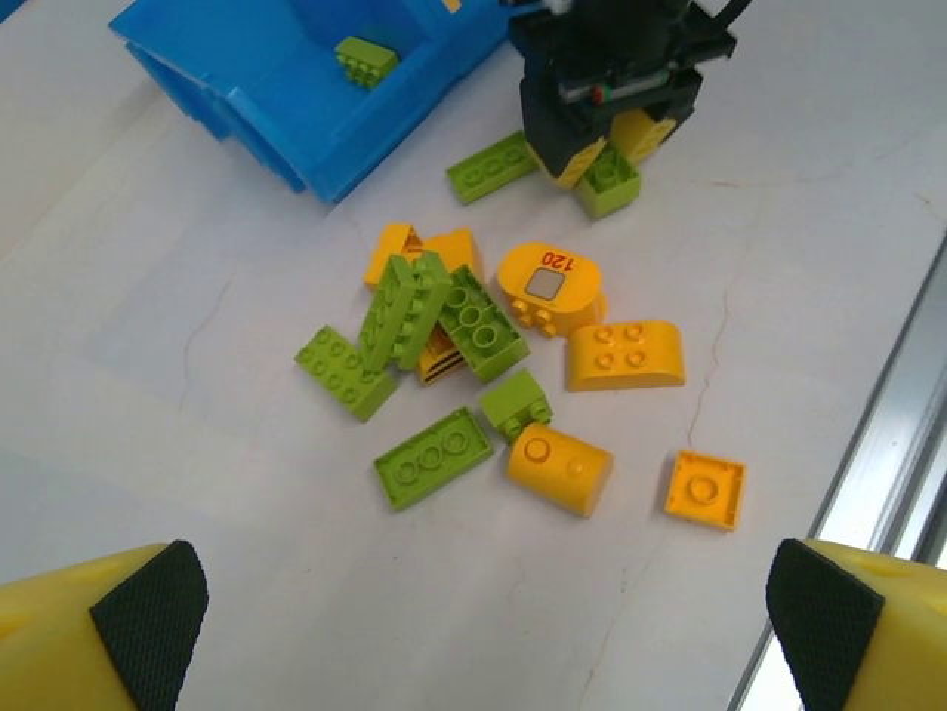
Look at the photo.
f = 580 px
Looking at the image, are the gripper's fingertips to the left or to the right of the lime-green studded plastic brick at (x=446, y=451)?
Right.
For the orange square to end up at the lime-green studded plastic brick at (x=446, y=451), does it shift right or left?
Left.
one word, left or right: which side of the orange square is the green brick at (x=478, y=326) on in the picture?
Left.
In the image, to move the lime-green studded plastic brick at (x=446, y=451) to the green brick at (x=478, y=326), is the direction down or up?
Up.
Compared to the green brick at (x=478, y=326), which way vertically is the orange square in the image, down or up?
Down.
